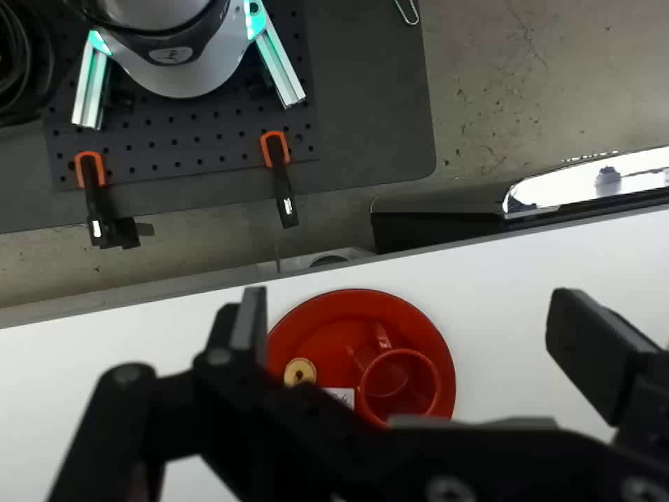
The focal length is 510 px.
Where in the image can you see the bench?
[1, 391]

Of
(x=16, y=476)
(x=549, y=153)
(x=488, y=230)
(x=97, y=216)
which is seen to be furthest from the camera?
(x=549, y=153)

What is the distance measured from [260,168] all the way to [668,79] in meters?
1.81

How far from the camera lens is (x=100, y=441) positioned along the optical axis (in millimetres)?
85

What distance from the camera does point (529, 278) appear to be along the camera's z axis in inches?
27.33

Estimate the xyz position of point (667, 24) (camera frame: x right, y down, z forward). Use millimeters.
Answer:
(1143, -780, 1825)

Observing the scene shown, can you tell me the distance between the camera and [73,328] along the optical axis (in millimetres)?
621

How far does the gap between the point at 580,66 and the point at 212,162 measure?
162.6cm

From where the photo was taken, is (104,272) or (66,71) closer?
(66,71)

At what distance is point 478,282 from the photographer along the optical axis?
0.69 metres

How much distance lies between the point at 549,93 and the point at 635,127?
1.092 ft

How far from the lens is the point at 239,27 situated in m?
0.53

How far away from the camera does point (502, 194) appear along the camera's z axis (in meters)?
0.79

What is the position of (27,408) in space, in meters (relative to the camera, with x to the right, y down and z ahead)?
(-0.383, 0.197, 0.619)

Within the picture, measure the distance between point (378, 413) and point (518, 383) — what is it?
0.649ft

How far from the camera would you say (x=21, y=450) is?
62.1cm

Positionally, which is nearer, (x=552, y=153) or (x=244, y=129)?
(x=244, y=129)

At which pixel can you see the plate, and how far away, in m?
(318,332), 0.659 m

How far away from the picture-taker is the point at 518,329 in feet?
2.29

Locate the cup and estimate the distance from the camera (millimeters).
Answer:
(399, 383), 675 millimeters

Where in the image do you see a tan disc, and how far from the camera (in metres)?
(297,367), 0.650 metres
